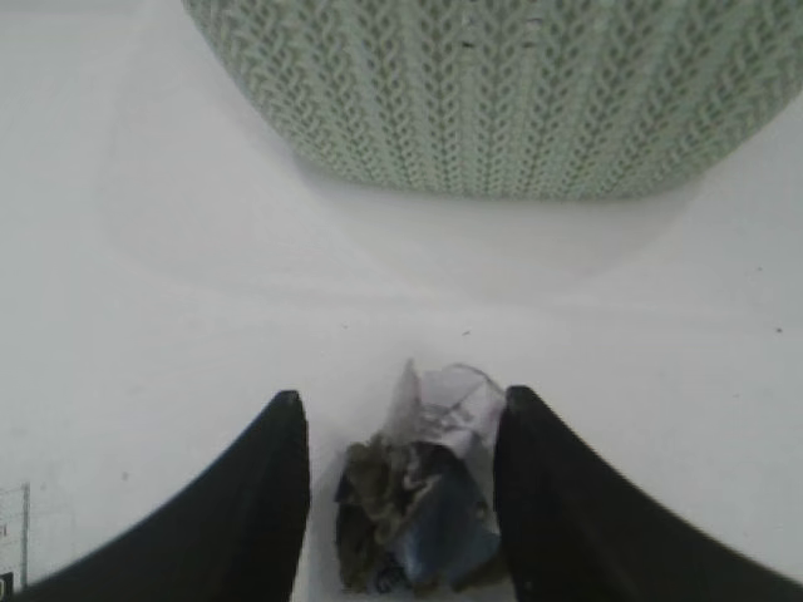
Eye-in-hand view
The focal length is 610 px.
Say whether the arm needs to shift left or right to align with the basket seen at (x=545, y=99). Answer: right
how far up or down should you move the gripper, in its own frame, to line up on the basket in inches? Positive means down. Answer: -2.2
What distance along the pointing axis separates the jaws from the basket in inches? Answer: 0.8
